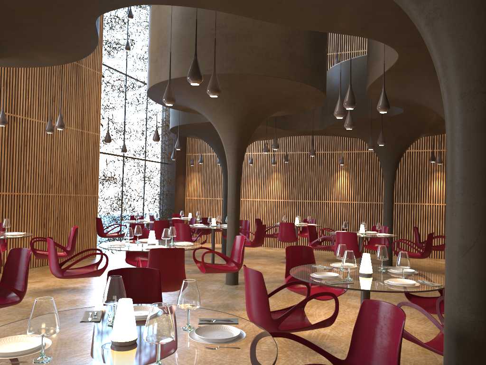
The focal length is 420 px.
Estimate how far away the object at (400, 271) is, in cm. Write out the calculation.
Edges: (387, 270), (414, 271)
Real span ≈ 31.1 cm
Span in the image = √((414 - 387)² + (271 - 270)²) = 27 px
Depth = focal length × real span / span in the image = 420 × 31.1 / 27 = 483.8 cm
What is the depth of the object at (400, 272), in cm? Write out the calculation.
Edges: (388, 271), (417, 272)
Real span ≈ 33.2 cm
Span in the image = √((417 - 388)² + (272 - 271)²) = 29 px
Depth = focal length × real span / span in the image = 420 × 33.2 / 29 = 480.8 cm
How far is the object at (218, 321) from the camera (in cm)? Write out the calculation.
Edges: (199, 321), (238, 321)
Real span ≈ 25.4 cm
Span in the image = 238 - 199 = 39 px
Depth = focal length × real span / span in the image = 420 × 25.4 / 39 = 273.5 cm
